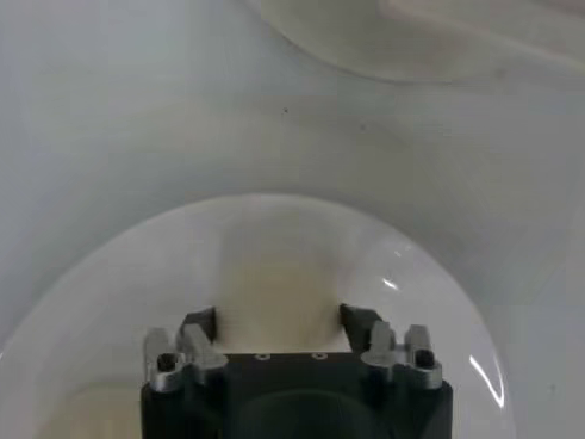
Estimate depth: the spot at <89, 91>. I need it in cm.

22.4

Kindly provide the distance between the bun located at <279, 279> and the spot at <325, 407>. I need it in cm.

11.1

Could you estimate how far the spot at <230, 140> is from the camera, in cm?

24.3

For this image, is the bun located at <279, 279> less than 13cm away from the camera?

nope

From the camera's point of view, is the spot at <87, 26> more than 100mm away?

yep

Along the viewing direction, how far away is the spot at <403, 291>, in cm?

25.4

